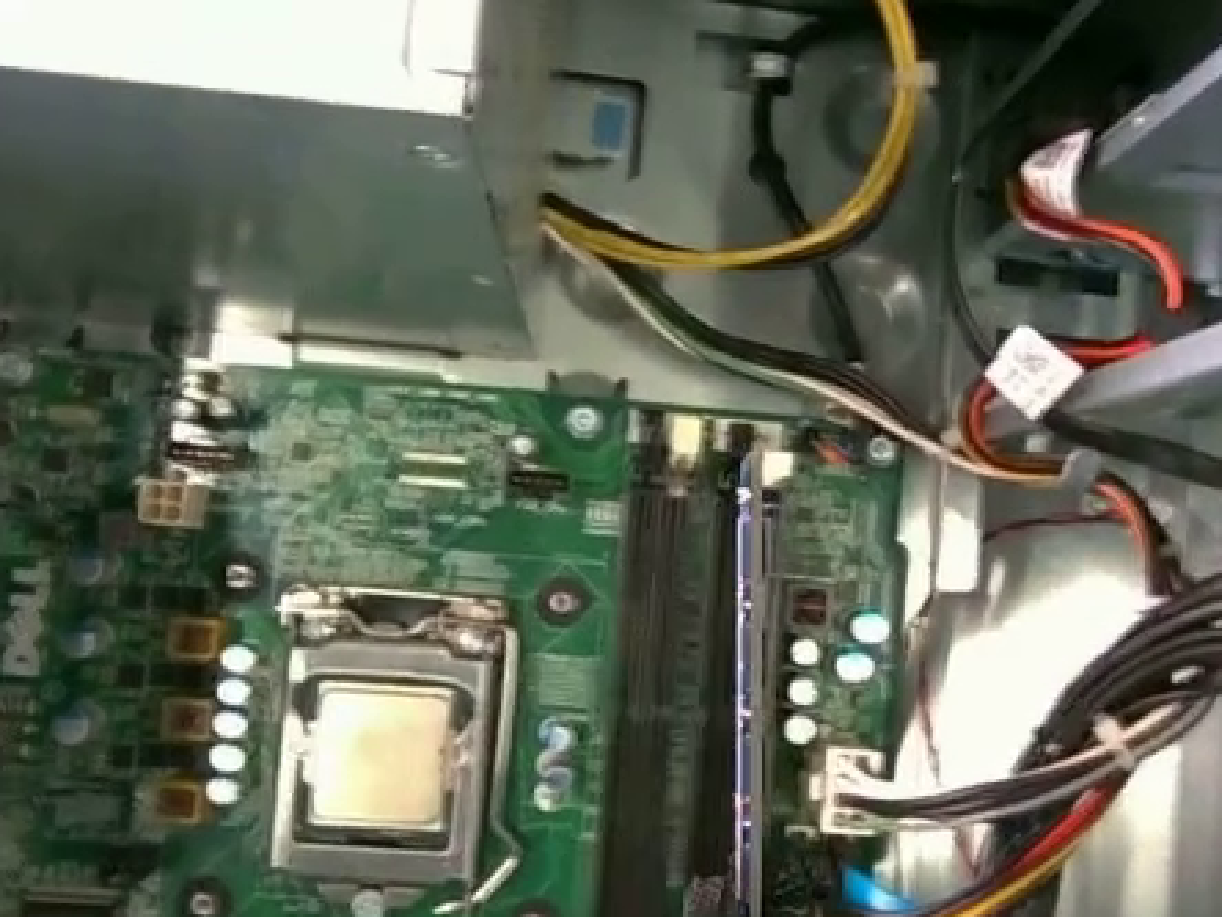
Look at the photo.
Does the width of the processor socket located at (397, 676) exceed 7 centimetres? No
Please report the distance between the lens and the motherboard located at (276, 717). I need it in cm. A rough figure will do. 25 centimetres
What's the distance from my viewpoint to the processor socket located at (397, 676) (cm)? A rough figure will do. 25 centimetres
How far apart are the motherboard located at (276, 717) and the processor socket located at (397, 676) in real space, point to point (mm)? 29 millimetres
